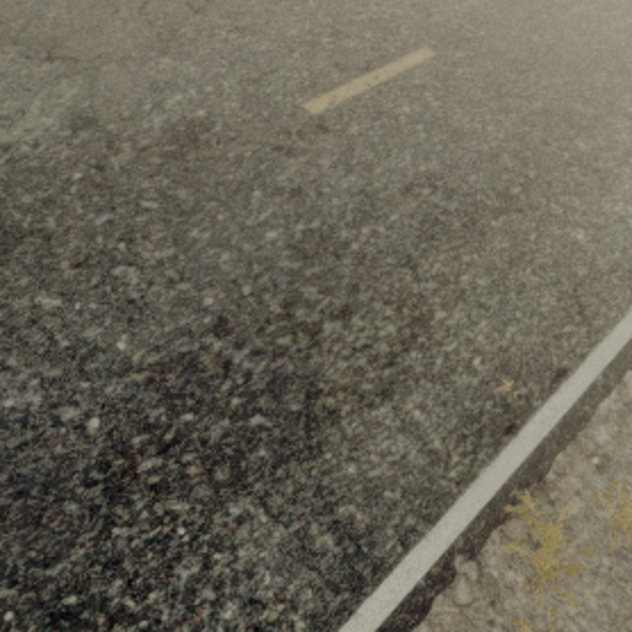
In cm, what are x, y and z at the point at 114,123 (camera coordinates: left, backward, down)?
(184, -654, -170)

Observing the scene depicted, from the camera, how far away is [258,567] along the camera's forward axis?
4503 millimetres

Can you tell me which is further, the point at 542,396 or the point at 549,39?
the point at 549,39

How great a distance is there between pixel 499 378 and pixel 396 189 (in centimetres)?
211

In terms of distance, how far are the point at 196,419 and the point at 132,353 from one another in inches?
26.6

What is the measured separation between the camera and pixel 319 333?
229 inches

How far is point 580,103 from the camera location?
9226 millimetres

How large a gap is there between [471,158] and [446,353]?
2625 millimetres

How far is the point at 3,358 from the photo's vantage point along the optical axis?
4749 mm

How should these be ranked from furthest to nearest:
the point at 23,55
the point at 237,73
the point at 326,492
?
the point at 237,73, the point at 23,55, the point at 326,492

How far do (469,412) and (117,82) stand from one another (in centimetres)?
440

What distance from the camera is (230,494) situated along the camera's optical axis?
4730 millimetres

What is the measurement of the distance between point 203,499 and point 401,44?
621 cm

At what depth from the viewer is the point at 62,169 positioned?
5996mm

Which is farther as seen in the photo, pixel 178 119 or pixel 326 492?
pixel 178 119

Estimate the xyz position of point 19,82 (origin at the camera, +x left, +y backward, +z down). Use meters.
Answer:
(2.71, -6.52, -2.08)

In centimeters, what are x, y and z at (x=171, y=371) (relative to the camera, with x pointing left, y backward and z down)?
(106, -513, 41)

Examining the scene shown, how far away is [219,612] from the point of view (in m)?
4.25

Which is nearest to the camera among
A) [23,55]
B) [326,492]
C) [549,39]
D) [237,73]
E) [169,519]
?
[169,519]

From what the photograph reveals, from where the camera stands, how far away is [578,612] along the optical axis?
17.3ft

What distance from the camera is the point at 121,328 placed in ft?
17.1

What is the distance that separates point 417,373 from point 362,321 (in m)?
0.61

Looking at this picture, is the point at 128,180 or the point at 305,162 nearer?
the point at 128,180
